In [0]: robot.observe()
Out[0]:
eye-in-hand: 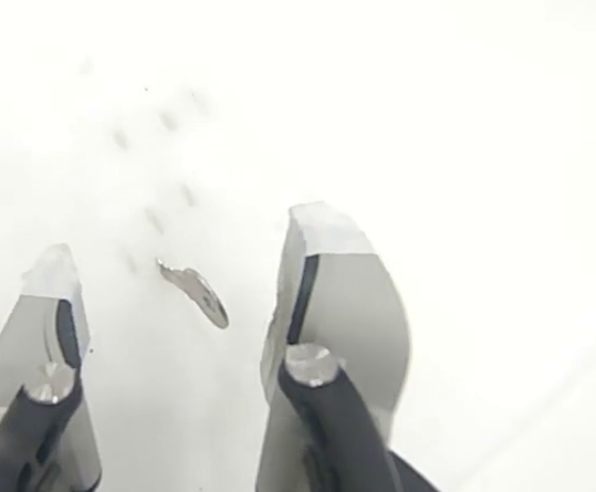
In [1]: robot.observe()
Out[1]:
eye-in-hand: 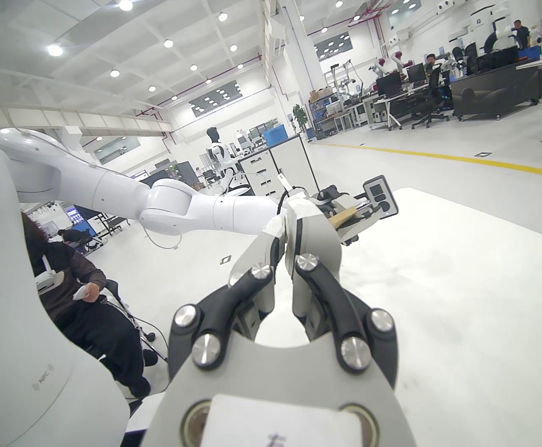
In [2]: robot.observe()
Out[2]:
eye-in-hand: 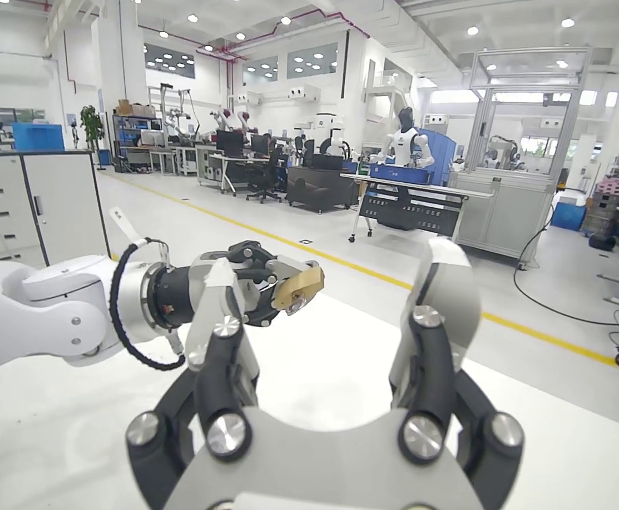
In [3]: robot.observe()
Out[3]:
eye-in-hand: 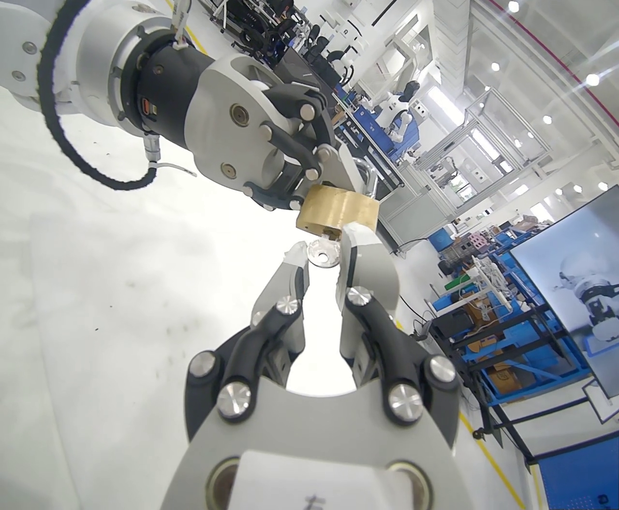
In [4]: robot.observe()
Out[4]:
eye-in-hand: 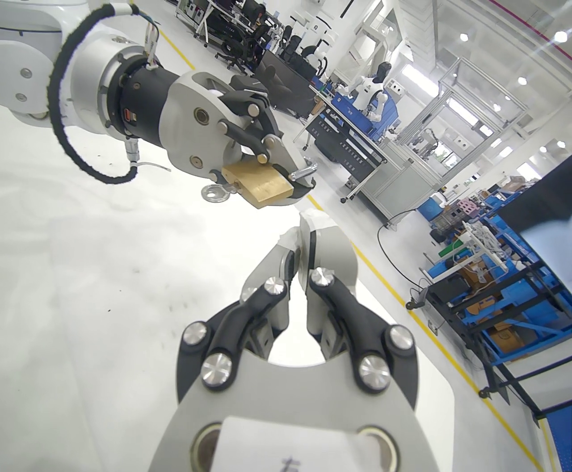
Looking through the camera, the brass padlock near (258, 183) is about 172mm away.
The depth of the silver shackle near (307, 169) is 178mm.
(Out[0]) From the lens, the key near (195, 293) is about 166mm away.
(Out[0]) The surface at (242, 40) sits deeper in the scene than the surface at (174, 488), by 45mm.
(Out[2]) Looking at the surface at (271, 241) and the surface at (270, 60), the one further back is the surface at (270, 60).
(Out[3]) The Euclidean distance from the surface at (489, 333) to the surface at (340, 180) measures 2450mm.
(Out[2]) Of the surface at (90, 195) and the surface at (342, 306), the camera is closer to the surface at (342, 306).
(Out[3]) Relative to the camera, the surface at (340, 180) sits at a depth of 149mm.
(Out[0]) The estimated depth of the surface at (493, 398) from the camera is 188mm.
